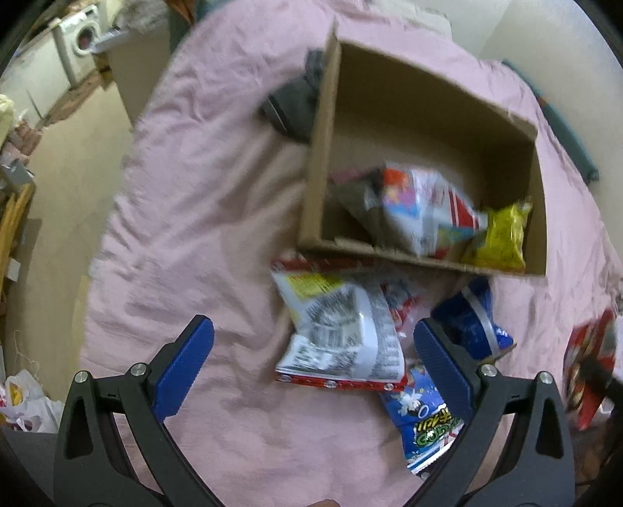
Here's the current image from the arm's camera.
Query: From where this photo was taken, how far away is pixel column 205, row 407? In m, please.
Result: 0.15 m.
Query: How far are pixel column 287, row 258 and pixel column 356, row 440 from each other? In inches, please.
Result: 7 in.
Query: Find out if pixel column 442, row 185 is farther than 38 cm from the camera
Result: No.
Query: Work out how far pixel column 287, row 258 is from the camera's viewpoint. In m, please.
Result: 0.21 m.
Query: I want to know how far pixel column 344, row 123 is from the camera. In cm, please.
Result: 25 cm.
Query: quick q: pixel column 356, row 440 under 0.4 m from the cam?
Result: Yes.
